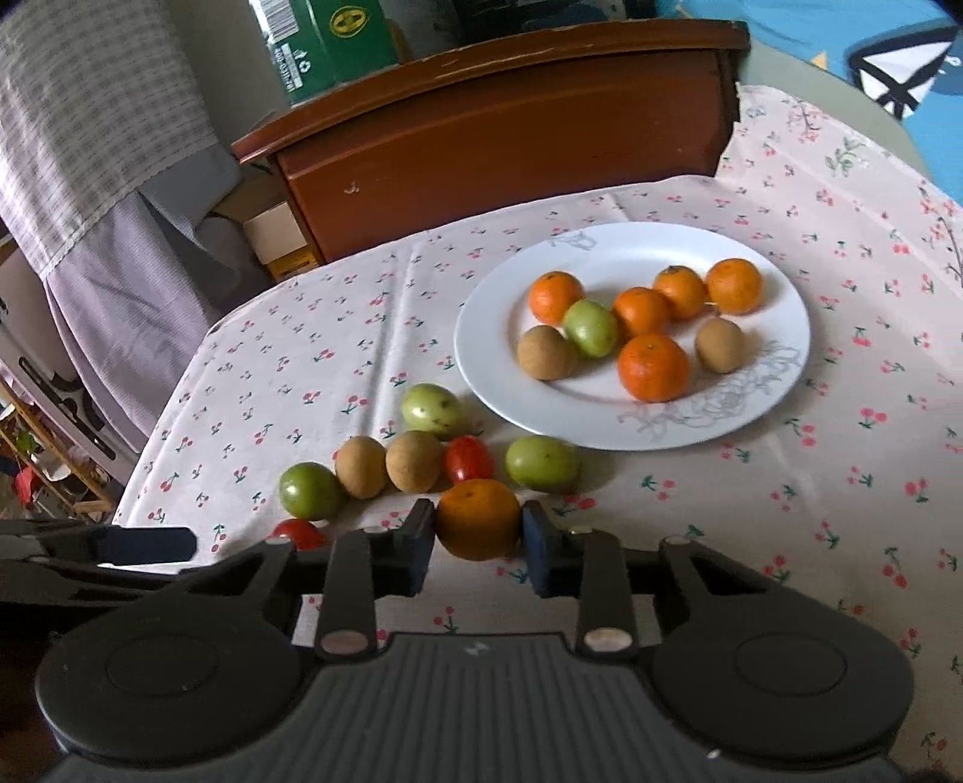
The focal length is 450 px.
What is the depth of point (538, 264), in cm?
29.9
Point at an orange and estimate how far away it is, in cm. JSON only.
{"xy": [479, 515], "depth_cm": 13.5}
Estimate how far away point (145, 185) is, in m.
0.42
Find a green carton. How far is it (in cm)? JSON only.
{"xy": [322, 44], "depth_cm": 27.4}
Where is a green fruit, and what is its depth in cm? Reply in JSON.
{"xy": [309, 490], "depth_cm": 19.6}
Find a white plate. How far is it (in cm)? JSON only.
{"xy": [587, 409], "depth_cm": 20.0}
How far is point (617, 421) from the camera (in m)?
0.19
